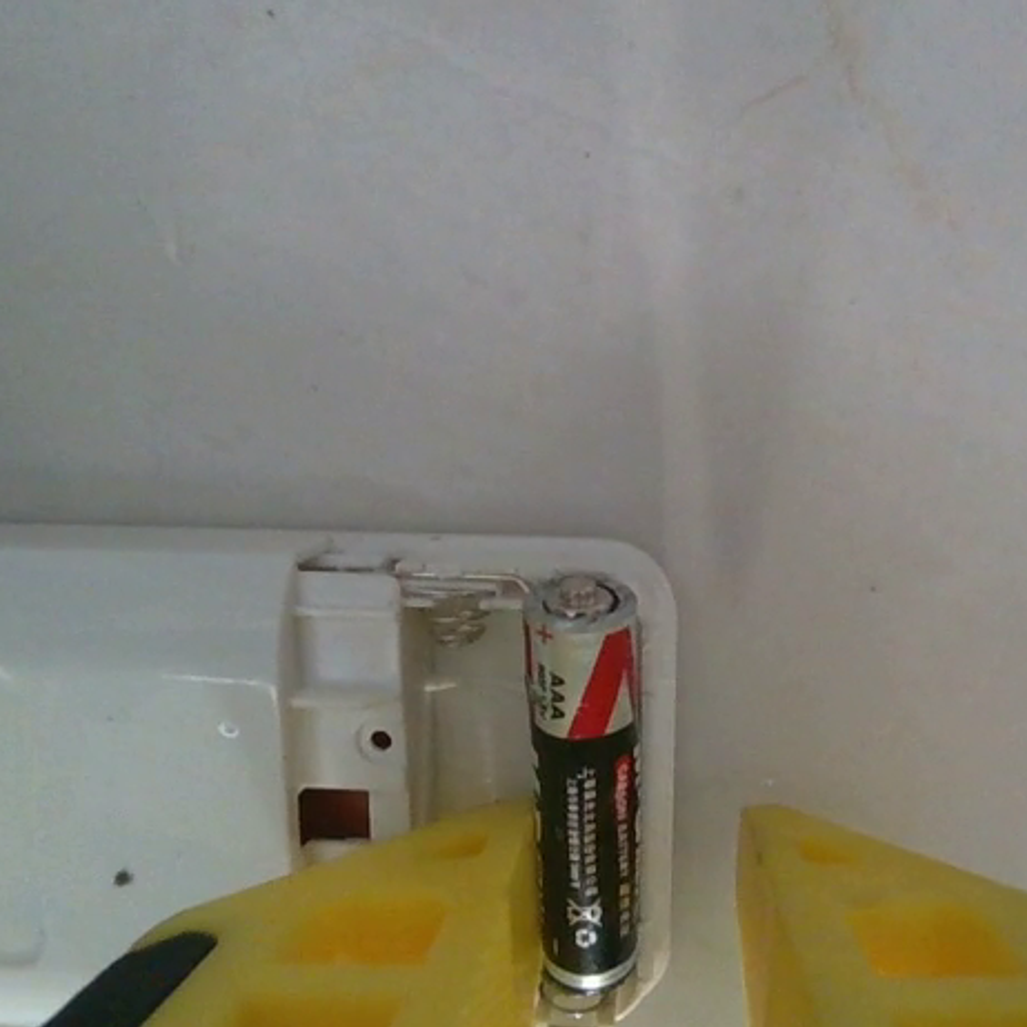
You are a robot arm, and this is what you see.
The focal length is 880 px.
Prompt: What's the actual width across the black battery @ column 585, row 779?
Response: about 1cm

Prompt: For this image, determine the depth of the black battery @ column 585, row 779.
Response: about 8cm

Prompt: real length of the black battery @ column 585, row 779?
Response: about 4cm

